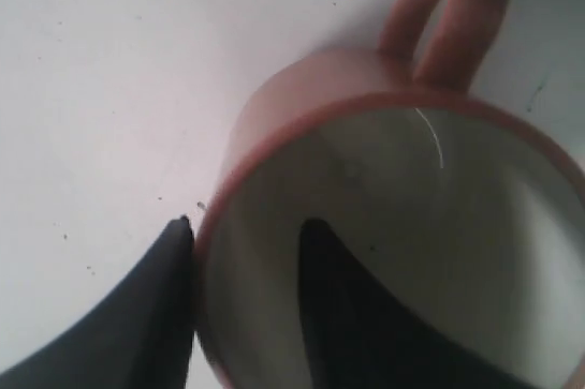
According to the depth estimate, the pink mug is 6.5 inches from the camera.
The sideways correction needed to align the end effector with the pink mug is 2.6 inches to the right.
